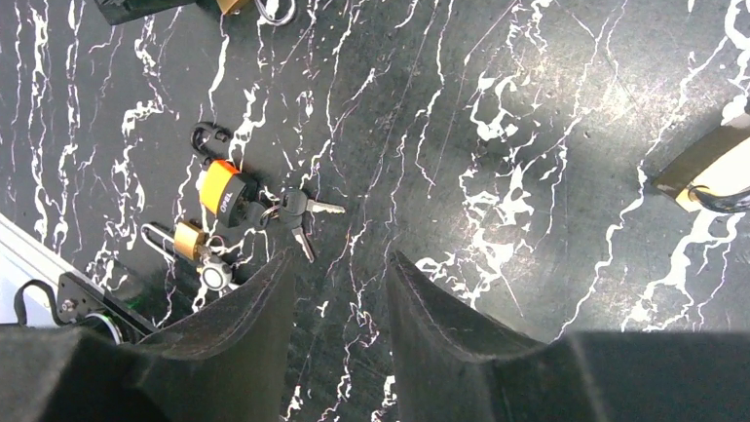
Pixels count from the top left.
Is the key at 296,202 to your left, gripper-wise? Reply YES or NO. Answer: YES
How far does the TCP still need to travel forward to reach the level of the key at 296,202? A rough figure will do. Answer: That'd be 14 cm.
